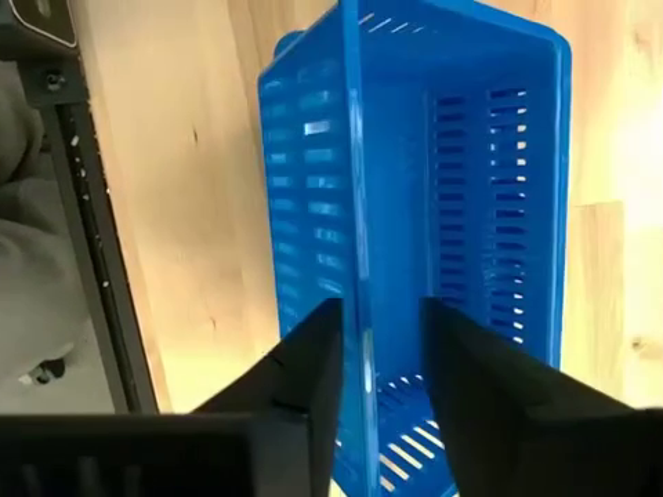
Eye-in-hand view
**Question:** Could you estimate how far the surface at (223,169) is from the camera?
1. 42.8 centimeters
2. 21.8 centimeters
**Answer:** 2.

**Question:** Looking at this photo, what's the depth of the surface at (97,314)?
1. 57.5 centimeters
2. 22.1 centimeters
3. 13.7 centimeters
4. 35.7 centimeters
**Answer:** 2.

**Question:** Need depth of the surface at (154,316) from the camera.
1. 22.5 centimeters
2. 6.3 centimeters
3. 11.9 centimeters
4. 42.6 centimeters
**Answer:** 1.

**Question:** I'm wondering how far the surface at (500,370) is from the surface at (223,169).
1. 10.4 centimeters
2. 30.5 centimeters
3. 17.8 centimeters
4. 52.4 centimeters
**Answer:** 3.

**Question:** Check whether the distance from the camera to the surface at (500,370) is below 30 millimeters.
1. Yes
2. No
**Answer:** 2.

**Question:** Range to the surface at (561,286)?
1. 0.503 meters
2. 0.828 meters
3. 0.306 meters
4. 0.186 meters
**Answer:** 4.

